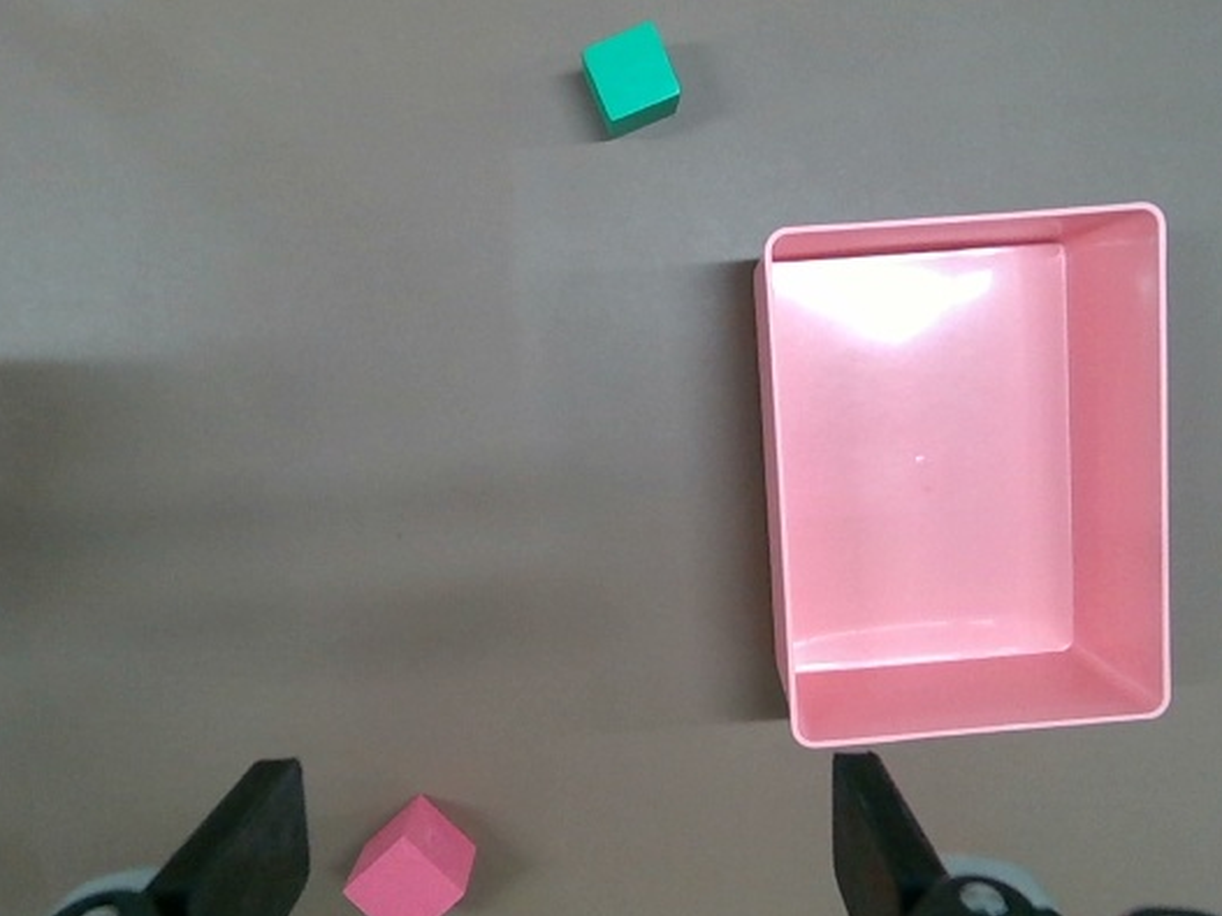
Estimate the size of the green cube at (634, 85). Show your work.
Physical span ≈ 5.6 cm
Edge pixels: (615, 36), (649, 122)
Span in pixels = √((649 - 615)² + (122 - 36)²) = 92 px
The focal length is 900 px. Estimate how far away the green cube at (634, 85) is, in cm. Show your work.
Depth = focal length · physical span / span in pixels = 900 · 5.6 / 92 = 54.8 cm
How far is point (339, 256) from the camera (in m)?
0.618
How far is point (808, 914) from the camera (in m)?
0.680
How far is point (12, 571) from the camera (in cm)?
63.8
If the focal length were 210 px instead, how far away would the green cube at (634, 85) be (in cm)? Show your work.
Depth = focal length · physical span / span in pixels = 210 · 5.6 / 92 = 12.8 cm
